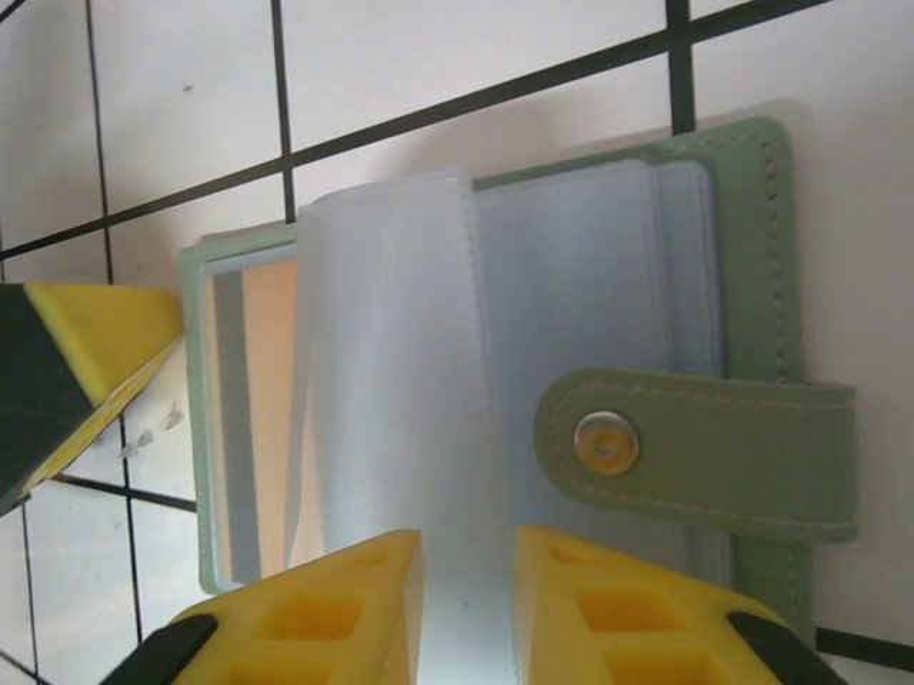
### To reach the card holder near (750, 286) from the image centre, should the gripper move towards or away from the image's right edge?
towards

### Pulling the strap near (716, 450) to centre it in the picture: is the leading edge its left or right side?
left

### Would you be wrong to say the card holder near (750, 286) is in neither the centre nor the right of the picture?
yes

